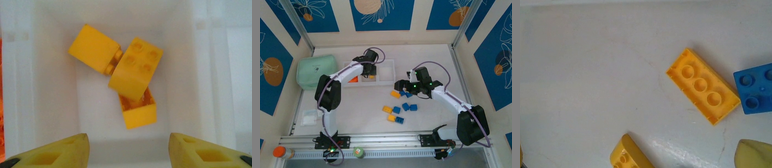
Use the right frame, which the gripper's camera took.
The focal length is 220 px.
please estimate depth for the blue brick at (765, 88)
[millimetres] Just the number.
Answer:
146
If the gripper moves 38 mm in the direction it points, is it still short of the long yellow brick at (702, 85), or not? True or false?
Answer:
true
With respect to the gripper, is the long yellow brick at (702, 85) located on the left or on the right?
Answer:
right
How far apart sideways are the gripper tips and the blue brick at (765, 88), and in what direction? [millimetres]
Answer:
right by 93
